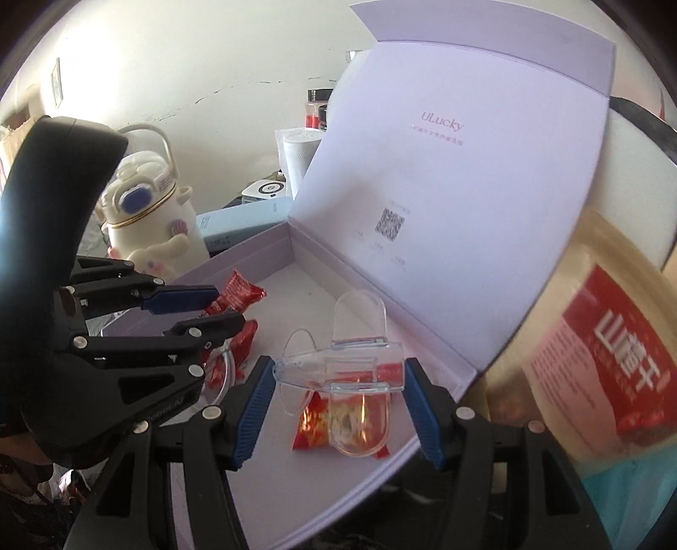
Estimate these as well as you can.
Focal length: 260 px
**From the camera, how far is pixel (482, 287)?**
13.6 centimeters

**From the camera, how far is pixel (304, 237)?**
23.3 centimeters

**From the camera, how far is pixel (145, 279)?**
12.6 centimeters

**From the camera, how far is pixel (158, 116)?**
45.9 centimeters

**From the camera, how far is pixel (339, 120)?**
19.6 centimeters

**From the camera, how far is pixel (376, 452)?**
15.0 centimeters

